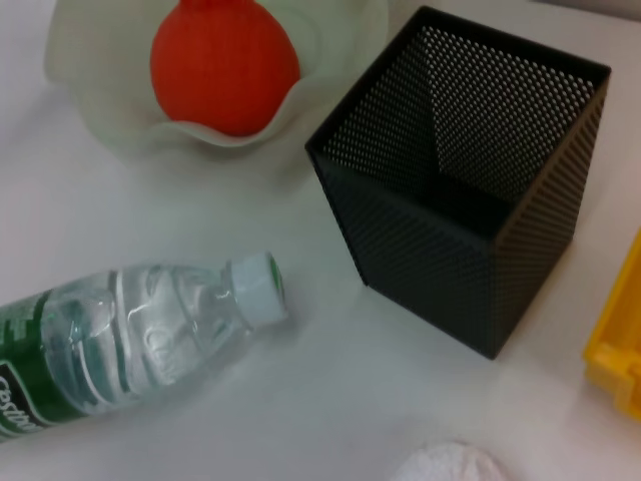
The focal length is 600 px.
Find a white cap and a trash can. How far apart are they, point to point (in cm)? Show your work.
White cap: pixel (256, 280), depth ≈ 26.8 cm
Trash can: pixel (453, 157), depth ≈ 29.2 cm
Offset across the image ≈ 10.8 cm
Depth offset = 29.2 − 26.8 = 2.4 cm
Straight-line distance = √(offset across the image² + depth offset²) = √(10.8² + 2.4²) = 11.1 cm
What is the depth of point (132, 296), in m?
0.262
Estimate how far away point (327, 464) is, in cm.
25.7
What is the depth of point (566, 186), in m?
0.222
